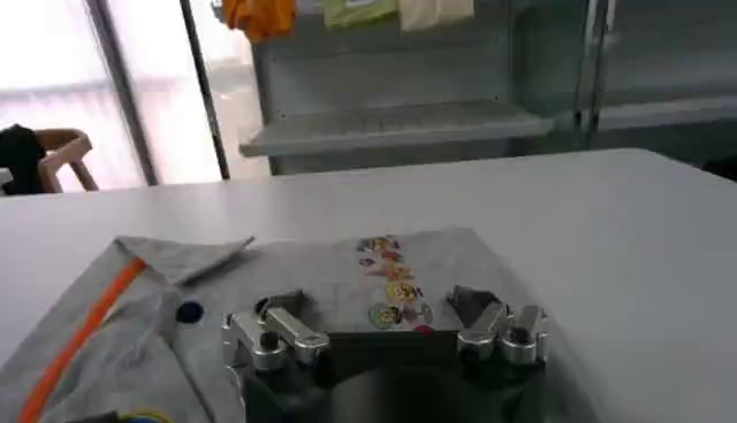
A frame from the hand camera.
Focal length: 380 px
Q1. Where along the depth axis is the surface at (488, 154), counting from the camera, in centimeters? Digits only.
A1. 145.4

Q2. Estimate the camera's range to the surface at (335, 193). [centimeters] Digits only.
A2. 49.8

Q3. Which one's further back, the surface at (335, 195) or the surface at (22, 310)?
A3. surface at (335, 195)

